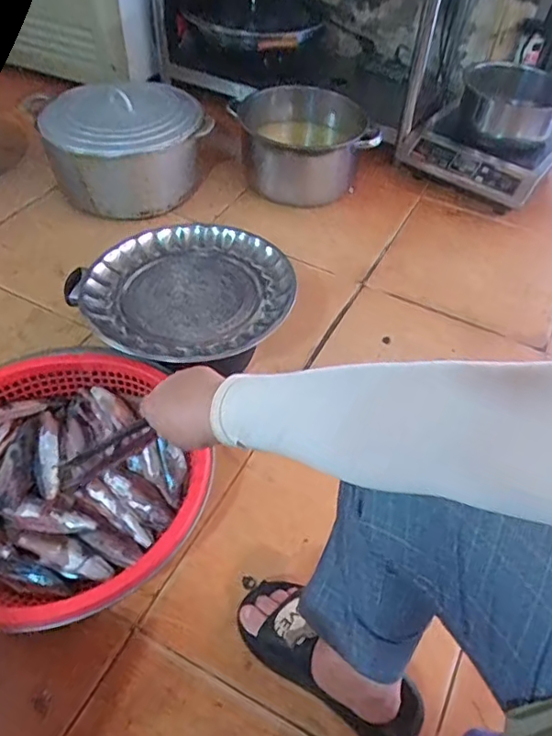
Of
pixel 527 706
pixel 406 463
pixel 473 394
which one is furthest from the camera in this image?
pixel 527 706

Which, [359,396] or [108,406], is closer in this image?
[359,396]

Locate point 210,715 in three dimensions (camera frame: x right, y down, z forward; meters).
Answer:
(-0.080, 0.428, 0.707)

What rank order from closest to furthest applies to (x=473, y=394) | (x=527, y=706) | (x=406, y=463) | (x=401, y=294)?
(x=473, y=394) < (x=406, y=463) < (x=527, y=706) < (x=401, y=294)

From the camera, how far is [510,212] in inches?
57.80

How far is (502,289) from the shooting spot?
1335 millimetres

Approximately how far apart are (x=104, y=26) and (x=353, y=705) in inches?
73.33

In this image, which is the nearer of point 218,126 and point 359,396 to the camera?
point 359,396

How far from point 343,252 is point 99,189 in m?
0.598

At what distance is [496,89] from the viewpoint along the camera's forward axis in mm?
1651

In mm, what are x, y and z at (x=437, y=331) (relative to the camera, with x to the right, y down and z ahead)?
(333, -76, 1155)

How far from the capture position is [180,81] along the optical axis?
1910 millimetres

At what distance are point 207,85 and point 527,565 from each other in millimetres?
1849

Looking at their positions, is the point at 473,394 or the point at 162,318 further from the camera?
the point at 162,318

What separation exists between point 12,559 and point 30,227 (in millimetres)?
892

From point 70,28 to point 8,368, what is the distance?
1.367 m

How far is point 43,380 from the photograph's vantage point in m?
0.905

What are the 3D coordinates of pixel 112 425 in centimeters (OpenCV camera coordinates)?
(-24.5, 8.6, 86.0)

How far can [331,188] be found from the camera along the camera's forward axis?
4.733ft

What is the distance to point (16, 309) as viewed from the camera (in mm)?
1189

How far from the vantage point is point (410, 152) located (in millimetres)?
1531

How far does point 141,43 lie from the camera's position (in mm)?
1801

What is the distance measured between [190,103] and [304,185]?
1.149 ft
